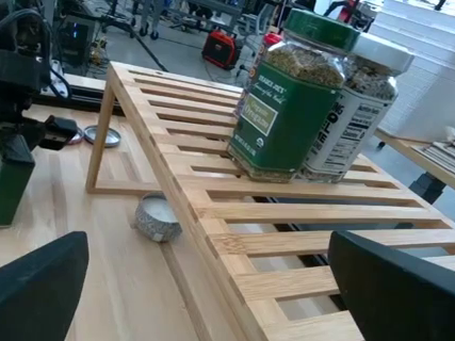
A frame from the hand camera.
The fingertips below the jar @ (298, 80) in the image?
Yes.
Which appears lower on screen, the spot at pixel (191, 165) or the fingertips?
The fingertips.
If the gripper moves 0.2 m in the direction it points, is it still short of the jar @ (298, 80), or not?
No.
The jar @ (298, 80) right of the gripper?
Yes.
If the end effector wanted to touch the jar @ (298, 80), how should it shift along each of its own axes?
Right 0.063 m / up 0.045 m / forward 0.123 m.
